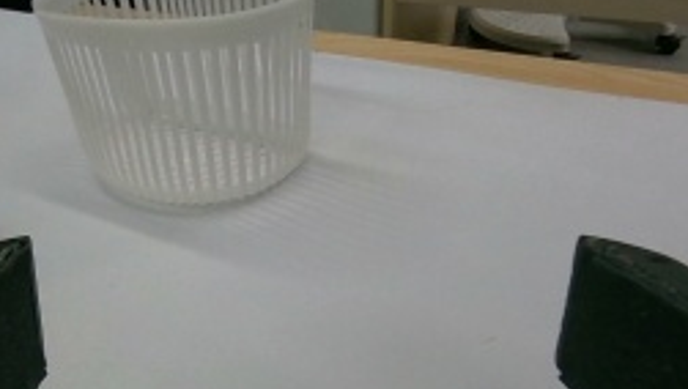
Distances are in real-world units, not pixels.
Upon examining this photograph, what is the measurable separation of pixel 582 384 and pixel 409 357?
122 millimetres

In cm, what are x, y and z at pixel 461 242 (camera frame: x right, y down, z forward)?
(5.0, 2.1, 26.7)

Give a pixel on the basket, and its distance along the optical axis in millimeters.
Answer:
(182,89), 248 millimeters

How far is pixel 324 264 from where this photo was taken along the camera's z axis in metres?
0.254

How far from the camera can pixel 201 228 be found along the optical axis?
275mm

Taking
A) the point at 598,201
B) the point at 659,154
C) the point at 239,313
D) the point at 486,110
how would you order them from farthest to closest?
the point at 486,110
the point at 659,154
the point at 598,201
the point at 239,313

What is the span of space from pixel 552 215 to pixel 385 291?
9.2 centimetres

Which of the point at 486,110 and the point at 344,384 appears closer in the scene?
the point at 344,384

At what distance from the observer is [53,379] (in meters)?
0.200

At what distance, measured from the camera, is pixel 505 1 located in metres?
1.417

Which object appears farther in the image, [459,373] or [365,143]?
[365,143]

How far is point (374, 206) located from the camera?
0.290 meters

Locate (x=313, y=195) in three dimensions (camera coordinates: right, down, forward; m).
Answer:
(-0.016, 0.001, 0.298)

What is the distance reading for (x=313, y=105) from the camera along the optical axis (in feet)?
1.253

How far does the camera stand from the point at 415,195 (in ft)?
0.976

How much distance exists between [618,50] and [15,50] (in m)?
1.831

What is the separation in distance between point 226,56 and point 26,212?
0.139 m

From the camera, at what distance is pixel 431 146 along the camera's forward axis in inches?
13.30
